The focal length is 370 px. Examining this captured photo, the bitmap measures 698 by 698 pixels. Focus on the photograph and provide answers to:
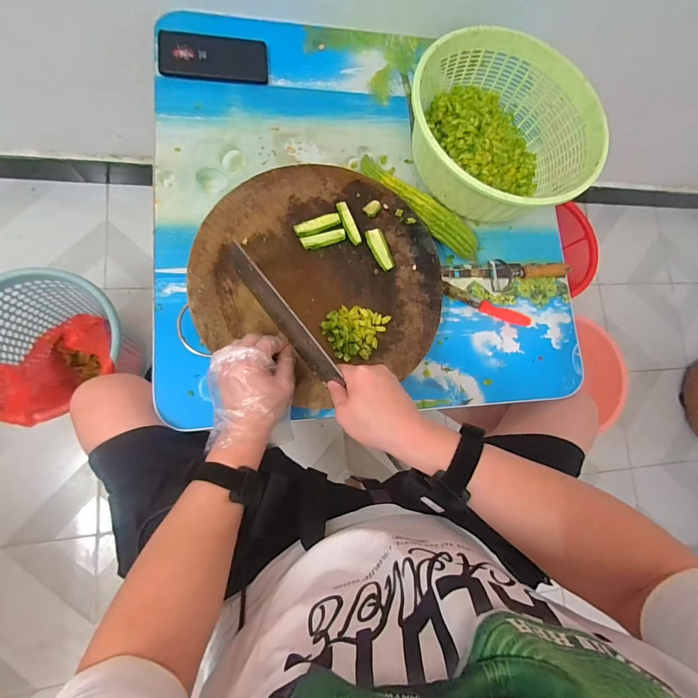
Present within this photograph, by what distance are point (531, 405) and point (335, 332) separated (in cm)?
38.5

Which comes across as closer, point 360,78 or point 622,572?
point 622,572

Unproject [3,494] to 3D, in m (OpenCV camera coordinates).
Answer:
(-0.798, 0.338, 0.855)

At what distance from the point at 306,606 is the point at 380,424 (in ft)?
0.54

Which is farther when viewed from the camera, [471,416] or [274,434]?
[274,434]

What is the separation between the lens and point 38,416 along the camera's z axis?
64.6 cm

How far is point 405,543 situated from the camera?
1.054 feet

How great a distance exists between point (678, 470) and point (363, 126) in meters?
1.35

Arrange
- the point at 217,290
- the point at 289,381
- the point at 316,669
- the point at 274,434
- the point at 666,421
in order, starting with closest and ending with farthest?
1. the point at 316,669
2. the point at 289,381
3. the point at 217,290
4. the point at 274,434
5. the point at 666,421

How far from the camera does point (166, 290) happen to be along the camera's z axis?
1.693 ft

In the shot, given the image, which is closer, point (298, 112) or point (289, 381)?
point (289, 381)

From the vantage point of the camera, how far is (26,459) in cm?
87.1

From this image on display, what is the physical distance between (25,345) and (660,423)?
167.7cm

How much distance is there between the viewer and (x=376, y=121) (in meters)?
0.62

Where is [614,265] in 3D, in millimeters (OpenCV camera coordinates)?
(876, -275, 1221)

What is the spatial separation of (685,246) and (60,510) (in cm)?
192.8

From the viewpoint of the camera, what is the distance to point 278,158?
57.8 cm

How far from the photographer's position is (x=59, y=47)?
0.74 m

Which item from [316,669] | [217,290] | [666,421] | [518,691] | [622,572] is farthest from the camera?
[666,421]

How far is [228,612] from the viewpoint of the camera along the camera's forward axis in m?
0.40

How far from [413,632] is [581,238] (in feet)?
3.83

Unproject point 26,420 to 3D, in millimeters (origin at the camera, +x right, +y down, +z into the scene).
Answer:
(-554, 123, 634)

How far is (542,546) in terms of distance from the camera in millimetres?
305
